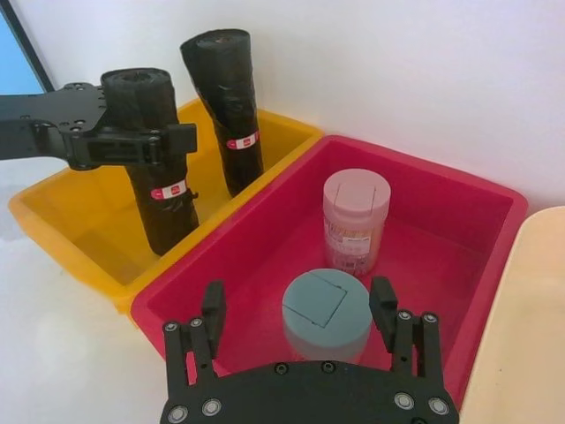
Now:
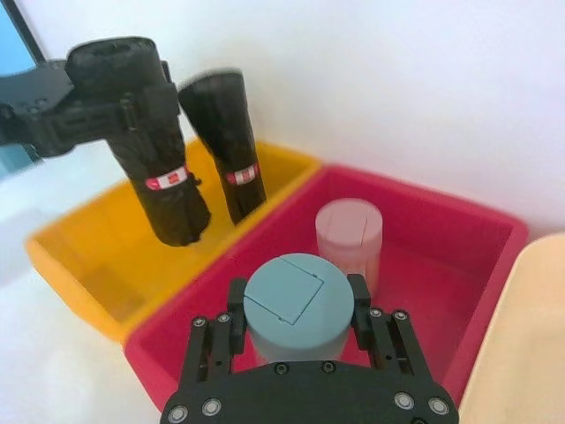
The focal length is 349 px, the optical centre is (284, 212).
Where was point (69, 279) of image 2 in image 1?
[63, 241]
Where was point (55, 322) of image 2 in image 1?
[43, 288]
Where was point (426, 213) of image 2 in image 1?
[429, 185]
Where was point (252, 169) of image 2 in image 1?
[253, 135]
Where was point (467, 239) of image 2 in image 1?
[467, 212]
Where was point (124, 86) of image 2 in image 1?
moved
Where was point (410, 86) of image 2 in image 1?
[423, 54]
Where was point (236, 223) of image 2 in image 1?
[231, 195]
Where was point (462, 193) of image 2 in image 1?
[465, 167]
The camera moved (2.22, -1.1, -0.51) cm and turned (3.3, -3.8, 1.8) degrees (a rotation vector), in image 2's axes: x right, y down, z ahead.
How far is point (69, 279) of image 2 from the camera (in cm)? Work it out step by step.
In image 1: (63, 241)
Lens distortion: small
With the camera's turn undone = (63, 241) rotated by (-3.3, 3.8, -1.8) degrees = (94, 266)
Shift in x = 94 − 69 = 25 px
Pixels from centre = 94 − 284 = -190 px
Depth = (focal length × move right − pixels from centre × move ahead) / shift = (349 × 2.22 − (-190) × (-0.51)) / 25 = (774.78 − 96.9) / 25 = 677.88 / 25 = 27.1 cm
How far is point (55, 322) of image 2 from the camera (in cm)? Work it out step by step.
In image 1: (43, 288)
Lens distortion: small
With the camera's turn undone = (43, 288) rotated by (-3.3, 3.8, -1.8) degrees = (75, 313)
Shift in x = 75 − 55 = 20 px
Pixels from centre = 75 − 284 = -209 px
Depth = (focal length × move right − pixels from centre × move ahead) / shift = (349 × 2.22 − (-209) × (-0.51)) / 20 = (774.78 − 106.59) / 20 = 668.19 / 20 = 33.4 cm
